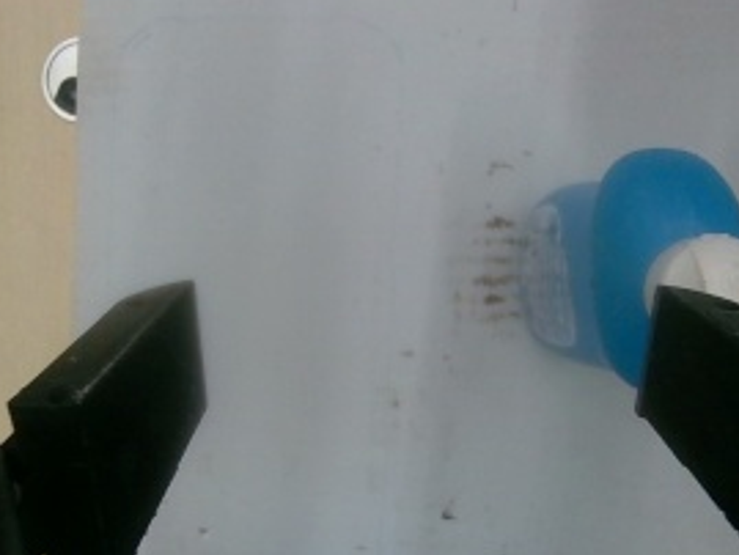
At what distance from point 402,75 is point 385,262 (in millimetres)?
112

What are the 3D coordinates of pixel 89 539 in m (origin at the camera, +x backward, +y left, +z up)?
(-0.071, 0.034, -0.032)

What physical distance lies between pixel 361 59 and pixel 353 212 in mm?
92

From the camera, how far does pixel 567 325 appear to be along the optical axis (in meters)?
0.25

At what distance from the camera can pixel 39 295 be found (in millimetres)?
401

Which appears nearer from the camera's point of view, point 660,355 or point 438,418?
point 660,355

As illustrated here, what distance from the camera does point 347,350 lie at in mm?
365

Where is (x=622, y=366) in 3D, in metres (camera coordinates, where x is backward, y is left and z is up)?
(-0.203, -0.086, -0.030)

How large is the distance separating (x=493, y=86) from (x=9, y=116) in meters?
0.32

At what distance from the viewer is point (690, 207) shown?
18.7 cm

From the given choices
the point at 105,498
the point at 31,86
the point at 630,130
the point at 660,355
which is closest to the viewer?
the point at 105,498

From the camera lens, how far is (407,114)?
360 mm

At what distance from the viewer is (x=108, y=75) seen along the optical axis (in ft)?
1.23

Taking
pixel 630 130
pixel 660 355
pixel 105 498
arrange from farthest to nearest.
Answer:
pixel 630 130 > pixel 660 355 > pixel 105 498

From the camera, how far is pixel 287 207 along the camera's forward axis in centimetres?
36.6

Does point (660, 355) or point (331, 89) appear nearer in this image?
point (660, 355)

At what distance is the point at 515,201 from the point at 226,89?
7.40 inches

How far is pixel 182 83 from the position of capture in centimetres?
37.0

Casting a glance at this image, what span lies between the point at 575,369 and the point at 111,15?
14.09 inches

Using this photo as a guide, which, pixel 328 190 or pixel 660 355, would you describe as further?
pixel 328 190

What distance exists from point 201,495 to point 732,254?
0.33 m

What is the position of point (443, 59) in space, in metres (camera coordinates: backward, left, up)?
(-0.358, -0.044, 0.129)

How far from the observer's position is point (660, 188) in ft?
0.64
